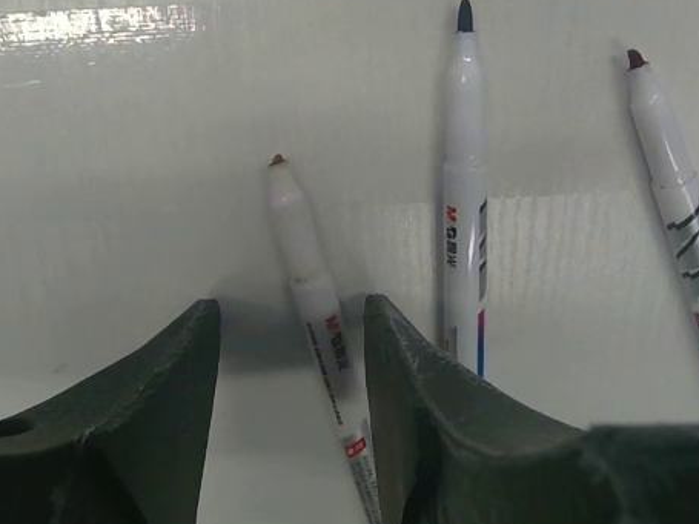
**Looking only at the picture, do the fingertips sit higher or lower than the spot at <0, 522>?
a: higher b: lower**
a

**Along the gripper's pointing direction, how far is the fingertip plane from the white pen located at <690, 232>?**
0.9cm

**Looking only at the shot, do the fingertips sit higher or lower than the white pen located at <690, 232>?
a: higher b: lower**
b

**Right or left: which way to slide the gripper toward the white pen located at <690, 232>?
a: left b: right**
b

